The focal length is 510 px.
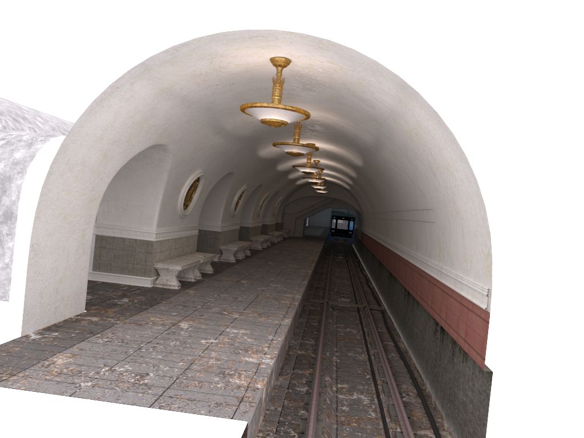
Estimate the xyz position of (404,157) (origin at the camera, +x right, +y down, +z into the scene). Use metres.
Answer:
(2.07, -1.13, 9.36)

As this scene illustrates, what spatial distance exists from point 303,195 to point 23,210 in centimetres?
2741

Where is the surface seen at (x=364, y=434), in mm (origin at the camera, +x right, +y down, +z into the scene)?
(1020, 3045, 7152)

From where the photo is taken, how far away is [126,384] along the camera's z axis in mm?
5082

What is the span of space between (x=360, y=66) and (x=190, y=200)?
7.09 metres

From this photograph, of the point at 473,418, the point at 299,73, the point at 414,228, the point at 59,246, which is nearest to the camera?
the point at 473,418

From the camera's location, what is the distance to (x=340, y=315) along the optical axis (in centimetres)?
1543

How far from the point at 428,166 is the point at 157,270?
620cm

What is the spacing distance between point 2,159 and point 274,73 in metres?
4.67

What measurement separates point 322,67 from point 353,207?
30269 mm

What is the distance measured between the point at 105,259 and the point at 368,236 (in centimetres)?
1895

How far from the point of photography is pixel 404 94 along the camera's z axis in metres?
6.32

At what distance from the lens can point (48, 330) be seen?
21.9 feet

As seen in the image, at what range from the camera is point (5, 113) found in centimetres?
1092

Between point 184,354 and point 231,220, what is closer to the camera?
point 184,354

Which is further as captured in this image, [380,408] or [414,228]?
[414,228]

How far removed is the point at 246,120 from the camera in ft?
35.9

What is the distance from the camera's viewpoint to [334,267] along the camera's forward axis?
28735 mm

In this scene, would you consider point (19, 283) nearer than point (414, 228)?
Yes

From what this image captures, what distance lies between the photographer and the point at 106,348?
20.3ft

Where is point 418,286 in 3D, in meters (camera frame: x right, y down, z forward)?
(2.65, 1.40, 10.57)

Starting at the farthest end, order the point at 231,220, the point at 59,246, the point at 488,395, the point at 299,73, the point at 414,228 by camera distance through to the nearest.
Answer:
the point at 231,220, the point at 414,228, the point at 299,73, the point at 59,246, the point at 488,395

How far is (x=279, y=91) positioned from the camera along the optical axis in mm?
7119
